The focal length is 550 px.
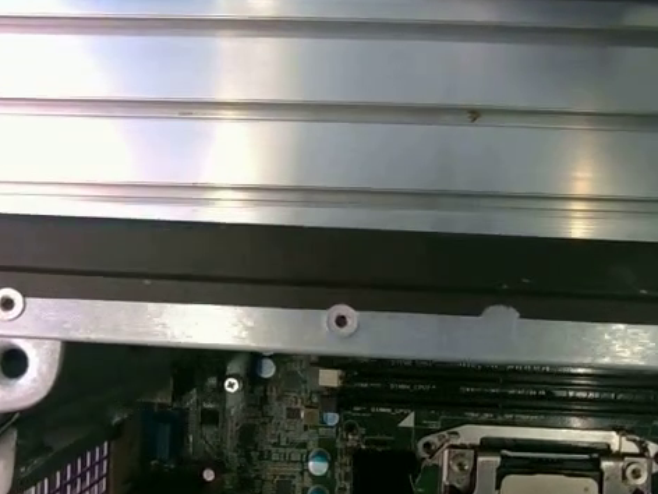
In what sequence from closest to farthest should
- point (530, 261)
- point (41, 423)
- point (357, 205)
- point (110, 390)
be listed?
1. point (530, 261)
2. point (41, 423)
3. point (110, 390)
4. point (357, 205)

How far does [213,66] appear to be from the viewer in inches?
10.44

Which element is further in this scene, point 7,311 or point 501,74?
point 501,74

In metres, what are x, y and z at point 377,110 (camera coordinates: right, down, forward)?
(0.023, -0.064, 0.262)

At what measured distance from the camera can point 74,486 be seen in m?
0.17

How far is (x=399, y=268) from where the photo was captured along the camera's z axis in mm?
80

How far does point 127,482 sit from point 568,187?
0.739ft

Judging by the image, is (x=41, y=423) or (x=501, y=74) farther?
(x=501, y=74)

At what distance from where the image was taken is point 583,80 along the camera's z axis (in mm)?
257

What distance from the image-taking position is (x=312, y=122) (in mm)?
262

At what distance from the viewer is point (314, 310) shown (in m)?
0.08

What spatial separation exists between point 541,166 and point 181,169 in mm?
168

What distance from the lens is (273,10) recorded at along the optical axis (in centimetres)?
26.6

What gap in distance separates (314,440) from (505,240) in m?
0.17

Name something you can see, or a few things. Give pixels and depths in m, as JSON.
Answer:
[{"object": "cpu", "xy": [545, 489], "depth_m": 0.213}]

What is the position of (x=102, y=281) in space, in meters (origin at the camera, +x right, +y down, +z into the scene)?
(-0.034, 0.005, 0.084)

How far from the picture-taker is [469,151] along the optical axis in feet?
0.85

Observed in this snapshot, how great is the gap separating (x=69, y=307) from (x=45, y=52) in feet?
0.74
